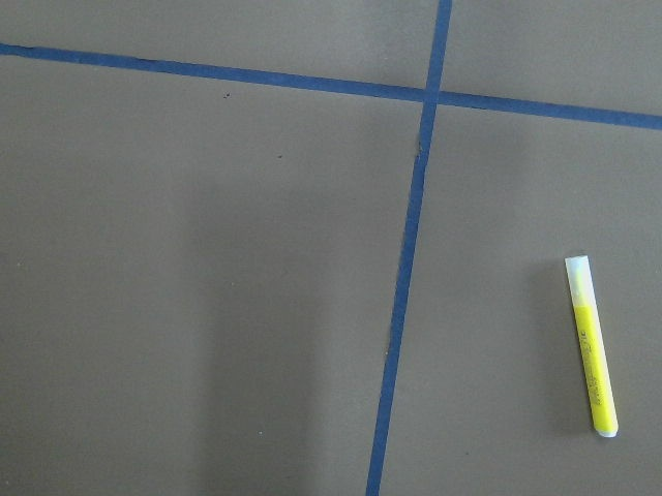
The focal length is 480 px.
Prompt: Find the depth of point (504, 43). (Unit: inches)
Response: 14.3 inches

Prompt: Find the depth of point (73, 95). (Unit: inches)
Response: 15.4 inches

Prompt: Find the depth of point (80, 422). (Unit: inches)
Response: 15.3 inches

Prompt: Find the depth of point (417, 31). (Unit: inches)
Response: 14.5 inches

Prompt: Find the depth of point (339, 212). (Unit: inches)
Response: 14.7 inches

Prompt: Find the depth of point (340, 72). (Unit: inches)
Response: 14.7 inches

